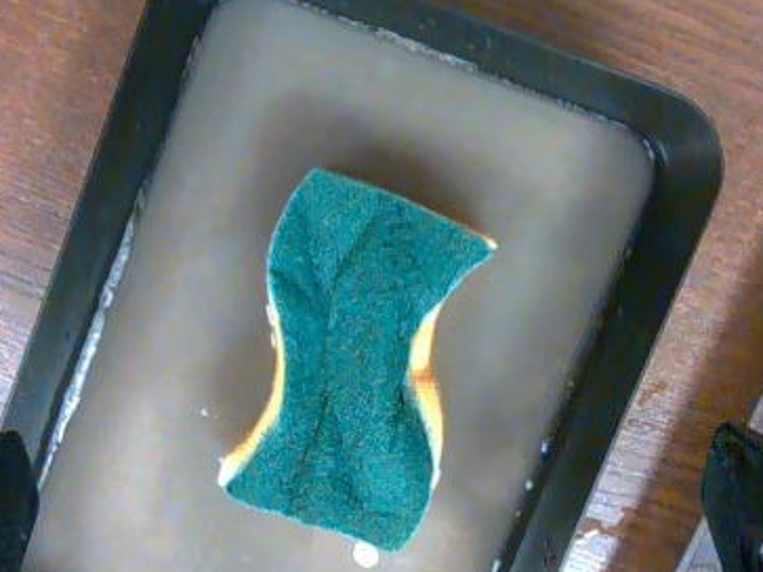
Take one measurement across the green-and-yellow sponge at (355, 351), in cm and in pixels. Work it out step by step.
Actual size ≈ 11.3 cm
Edges: (313, 524), (393, 197)
Apparent size = √((393 − 313)² + (524 − 197)²) = 337 px
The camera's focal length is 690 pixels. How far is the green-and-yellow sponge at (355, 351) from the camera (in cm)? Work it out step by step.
Distance from the camera = focal length × actual size ÷ apparent size = 690 × 11.3 ÷ 337 = 23.1 cm
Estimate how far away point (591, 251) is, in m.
0.25
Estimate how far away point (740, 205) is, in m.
0.25
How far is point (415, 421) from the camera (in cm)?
22.6
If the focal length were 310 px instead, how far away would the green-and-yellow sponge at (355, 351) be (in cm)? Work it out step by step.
Distance from the camera = focal length × actual size ÷ apparent size = 310 × 11.3 ÷ 337 = 10.4 cm
